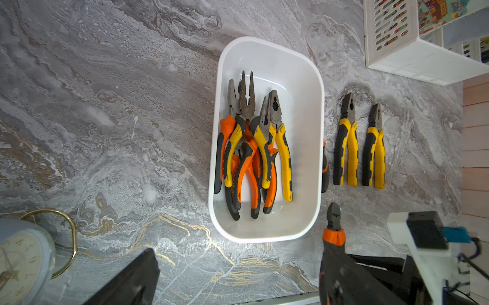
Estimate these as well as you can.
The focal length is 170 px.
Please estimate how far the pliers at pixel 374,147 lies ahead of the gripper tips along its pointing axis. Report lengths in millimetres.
Around 267mm

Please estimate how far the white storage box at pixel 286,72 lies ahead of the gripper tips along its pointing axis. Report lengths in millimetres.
Around 237mm

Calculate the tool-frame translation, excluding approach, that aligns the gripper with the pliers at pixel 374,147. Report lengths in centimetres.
28cm right, then 6cm down

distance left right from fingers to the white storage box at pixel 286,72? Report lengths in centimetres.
7cm right

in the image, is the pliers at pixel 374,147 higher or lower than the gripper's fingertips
Higher

